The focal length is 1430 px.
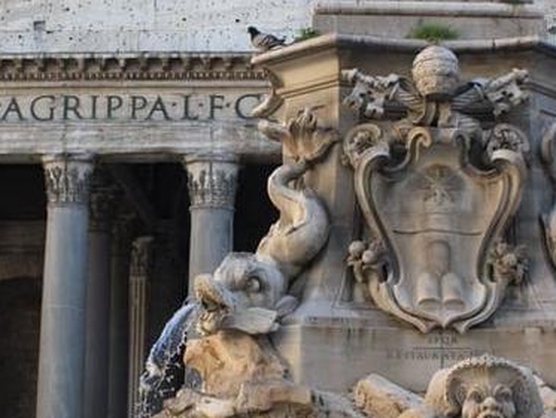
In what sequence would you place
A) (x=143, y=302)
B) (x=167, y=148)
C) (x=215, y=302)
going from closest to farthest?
(x=215, y=302) < (x=167, y=148) < (x=143, y=302)

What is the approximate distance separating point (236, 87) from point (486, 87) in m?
21.6

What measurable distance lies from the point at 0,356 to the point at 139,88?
12.9 m

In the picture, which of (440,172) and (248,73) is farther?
(248,73)

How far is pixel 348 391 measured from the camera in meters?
5.88

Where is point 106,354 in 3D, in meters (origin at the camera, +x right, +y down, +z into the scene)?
(-3.65, 3.09, 30.41)

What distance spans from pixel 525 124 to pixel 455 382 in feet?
5.02

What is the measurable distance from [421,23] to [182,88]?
2137 cm

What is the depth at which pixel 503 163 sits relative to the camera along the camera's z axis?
243 inches

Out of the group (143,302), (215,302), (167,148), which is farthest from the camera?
(143,302)

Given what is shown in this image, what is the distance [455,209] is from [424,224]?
6.1 inches

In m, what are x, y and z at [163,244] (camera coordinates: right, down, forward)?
(-2.83, 0.86, 35.29)

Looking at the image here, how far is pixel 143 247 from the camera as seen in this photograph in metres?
34.6

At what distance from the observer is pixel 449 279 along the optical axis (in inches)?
240

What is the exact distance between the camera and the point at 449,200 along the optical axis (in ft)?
20.5

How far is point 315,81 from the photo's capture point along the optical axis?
21.6 feet

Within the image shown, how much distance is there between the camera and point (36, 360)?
125 ft

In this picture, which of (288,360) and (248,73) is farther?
(248,73)

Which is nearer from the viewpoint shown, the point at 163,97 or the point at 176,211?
the point at 163,97

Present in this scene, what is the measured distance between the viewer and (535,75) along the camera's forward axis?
6505mm

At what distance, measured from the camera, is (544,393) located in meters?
5.79

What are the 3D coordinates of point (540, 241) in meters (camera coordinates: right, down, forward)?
(1.16, 0.14, 6.32)

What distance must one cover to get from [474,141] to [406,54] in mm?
520
